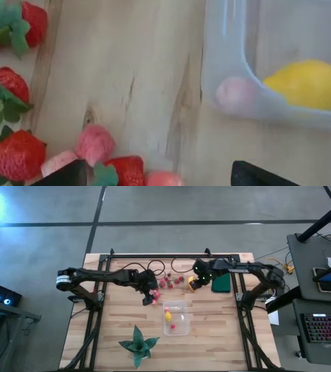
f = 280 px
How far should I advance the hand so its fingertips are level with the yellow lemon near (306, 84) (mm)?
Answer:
90
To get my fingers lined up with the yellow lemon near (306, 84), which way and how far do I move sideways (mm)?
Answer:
right 107
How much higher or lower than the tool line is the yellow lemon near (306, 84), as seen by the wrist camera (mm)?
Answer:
up 16
